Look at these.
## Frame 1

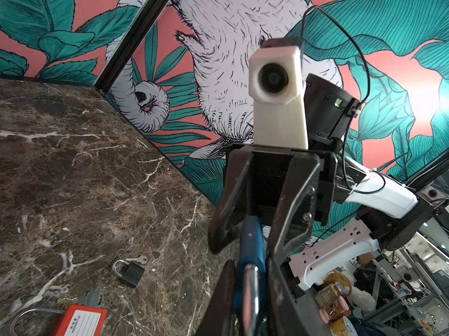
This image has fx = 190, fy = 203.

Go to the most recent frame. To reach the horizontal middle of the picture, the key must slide right.
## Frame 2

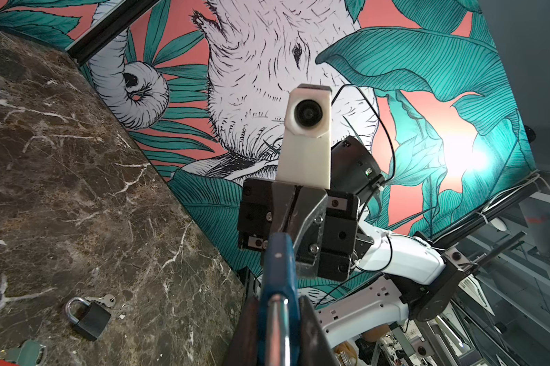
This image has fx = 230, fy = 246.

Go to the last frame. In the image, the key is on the left.
